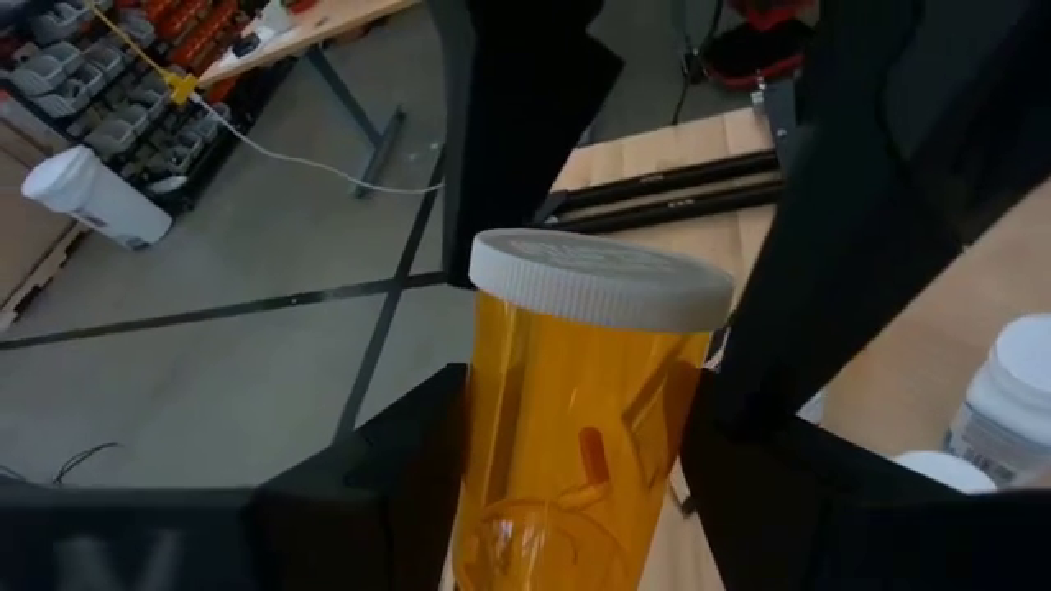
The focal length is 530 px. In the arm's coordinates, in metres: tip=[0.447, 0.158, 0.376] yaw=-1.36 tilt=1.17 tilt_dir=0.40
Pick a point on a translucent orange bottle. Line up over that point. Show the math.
Translucent orange bottle: pixel (585, 417)
Where the gripper would land: (578, 392)
Error right in the image ≈ 0.006 m
Error up in the image ≈ -0.019 m
Image right, in the arm's axes = (cos(yaw), sin(yaw)) = (cos(-1.36), sin(-1.36)) = (0.209, -0.978)
Image up, in the arm's axes = (-sin(yaw), cos(yaw)) = (0.978, 0.209)
Move = error right · image right + error up · image up = 0.006 · (0.209, -0.978) + (-0.019) · (0.978, 0.209) = (-0.017, -0.010) m
Goal = tip + move = (0.447, 0.158) + (-0.017, -0.010) = (0.430, 0.148) m
Length of the move = √((-0.017)² + (-0.010)²) = 0.01972 m
Lined up before moving (within 0.02 m)? 0.01972 < 0.02, so yes
